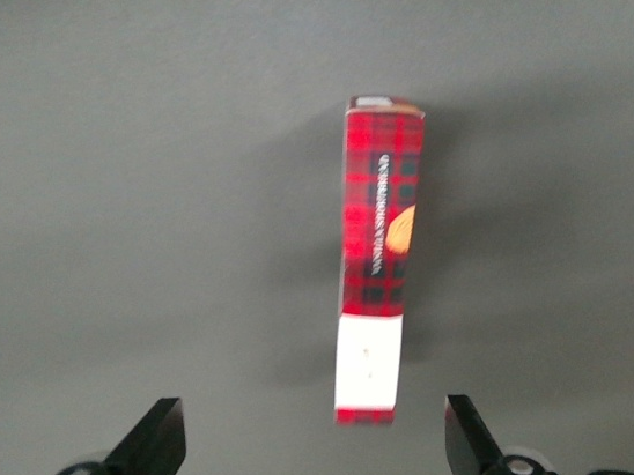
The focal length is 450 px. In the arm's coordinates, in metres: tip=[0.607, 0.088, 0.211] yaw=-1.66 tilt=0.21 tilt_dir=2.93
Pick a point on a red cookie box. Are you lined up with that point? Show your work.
Red cookie box: at (375, 267)
Where the gripper would land: (333, 225)
Error right in the picture ≈ 0.029 m
Error up in the picture ≈ 0.005 m, ignoring height (the point only appears below the landing spot because of the viewpoint)
Picture right, in the arm's axes = (cos(yaw), sin(yaw)) = (cos(-1.66), sin(-1.66)) = (-0.089, -0.996)
Picture up, in the arm's axes = (-sin(yaw), cos(yaw)) = (0.996, -0.089)
Move = error right × picture right + error up × picture up = 0.029 × (-0.089, -0.996) + 0.005 × (0.996, -0.089) = (0.002, -0.029) m
New position = tip + move = (0.607, 0.088) + (0.002, -0.029) = (0.609, 0.059) m
Length of the move = √(0.002² + (-0.029)²) = 0.029 m
Lined up (within 0.02 m)? 0.029 ≥ 0.02, so no
